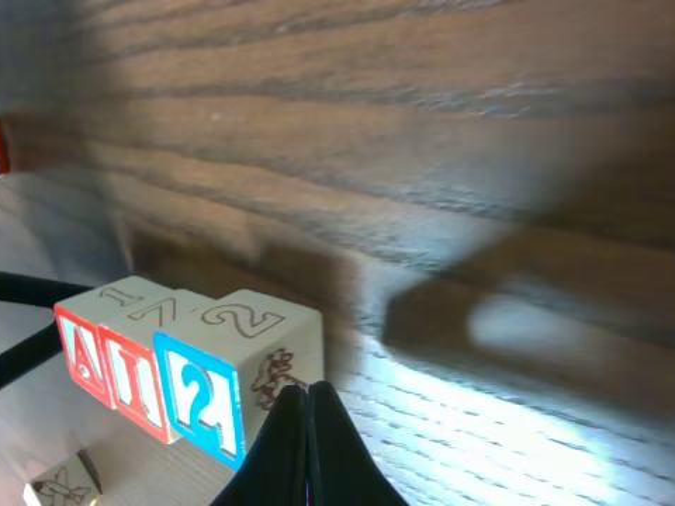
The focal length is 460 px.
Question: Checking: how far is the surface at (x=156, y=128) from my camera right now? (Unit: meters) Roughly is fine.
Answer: 0.13 meters

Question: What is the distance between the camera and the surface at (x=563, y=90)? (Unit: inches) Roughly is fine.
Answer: 3 inches

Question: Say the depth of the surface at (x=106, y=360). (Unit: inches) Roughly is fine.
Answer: 5 inches

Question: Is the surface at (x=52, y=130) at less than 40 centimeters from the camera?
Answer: yes

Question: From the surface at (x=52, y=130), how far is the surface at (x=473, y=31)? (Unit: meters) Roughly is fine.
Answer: 0.17 meters

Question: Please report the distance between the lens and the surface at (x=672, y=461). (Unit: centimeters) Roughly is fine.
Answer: 8 centimeters

